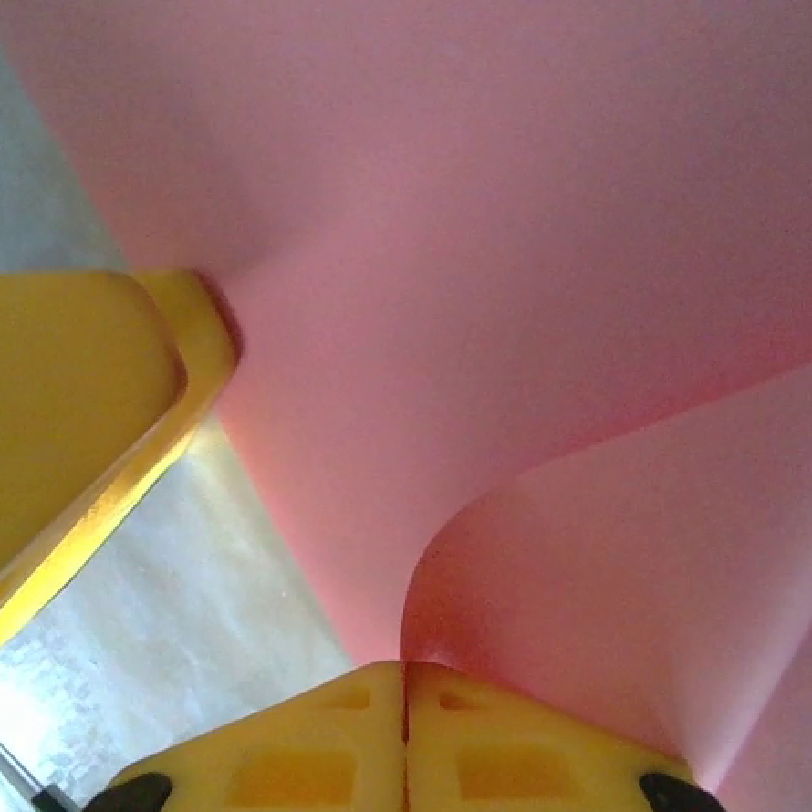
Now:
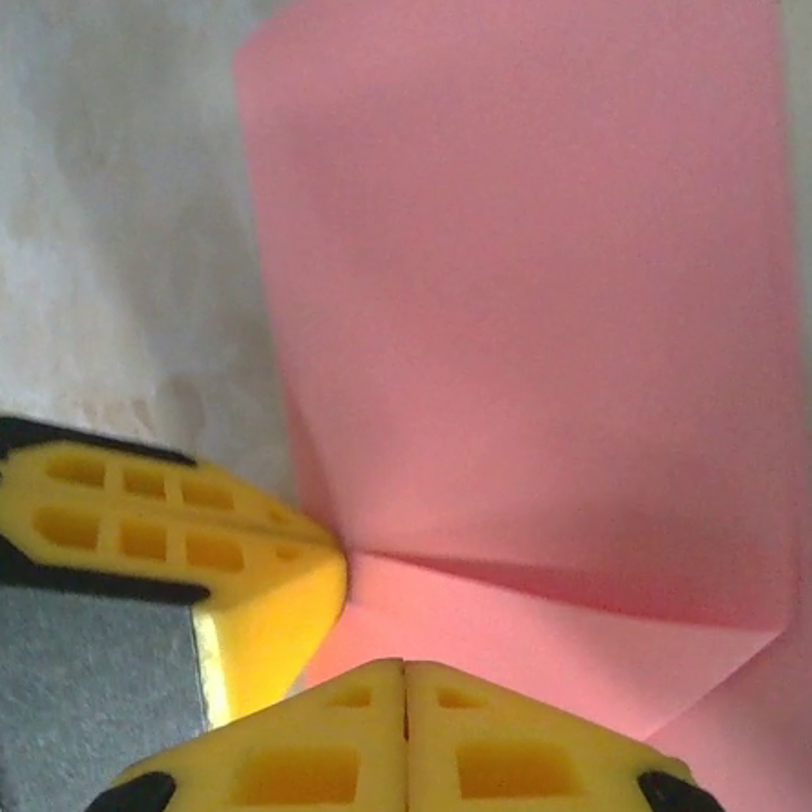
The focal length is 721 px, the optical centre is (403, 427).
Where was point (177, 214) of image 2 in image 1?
out of view
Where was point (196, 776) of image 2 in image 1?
on the gripper
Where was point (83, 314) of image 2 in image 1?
out of view
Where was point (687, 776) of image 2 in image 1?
on the gripper
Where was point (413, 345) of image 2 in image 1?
[225, 52]
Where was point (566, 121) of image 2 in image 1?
out of view
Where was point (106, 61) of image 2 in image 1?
out of view
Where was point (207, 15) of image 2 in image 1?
out of view
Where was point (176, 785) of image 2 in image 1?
on the gripper
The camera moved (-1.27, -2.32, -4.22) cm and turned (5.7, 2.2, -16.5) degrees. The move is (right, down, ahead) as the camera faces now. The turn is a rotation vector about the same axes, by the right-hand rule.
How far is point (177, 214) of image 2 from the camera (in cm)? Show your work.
In image 1: out of view, so can't triangulate
Depth by eye ≈ 17.1 cm
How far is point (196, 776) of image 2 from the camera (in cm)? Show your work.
In image 1: it moves with the camera, so can't triangulate
Depth by eye ≈ 6.3 cm
